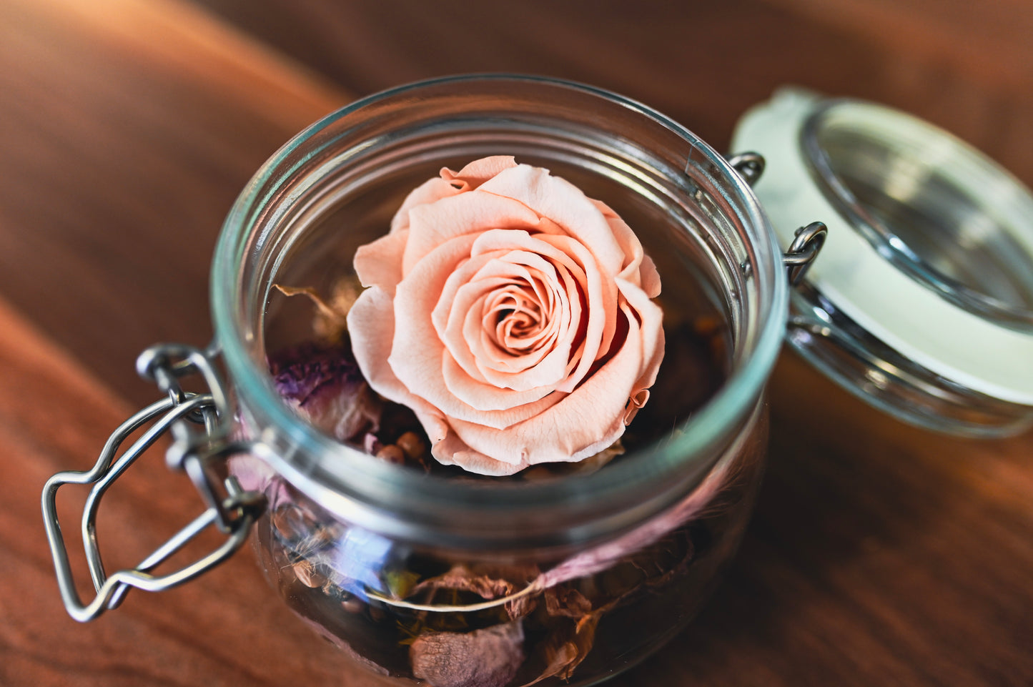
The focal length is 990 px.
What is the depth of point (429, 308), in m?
0.18
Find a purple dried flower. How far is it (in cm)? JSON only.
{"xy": [327, 389], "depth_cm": 19.4}
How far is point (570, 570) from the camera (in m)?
0.17
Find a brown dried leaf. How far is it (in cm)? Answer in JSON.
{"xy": [467, 584], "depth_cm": 17.1}
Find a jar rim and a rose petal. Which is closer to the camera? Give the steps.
Jar rim: at (466, 492), depth ≈ 14.6 cm
Rose petal: at (572, 412), depth ≈ 17.9 cm
Compare the depths: 14.6 < 17.9
Closer to the camera: jar rim
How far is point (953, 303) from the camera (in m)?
0.23
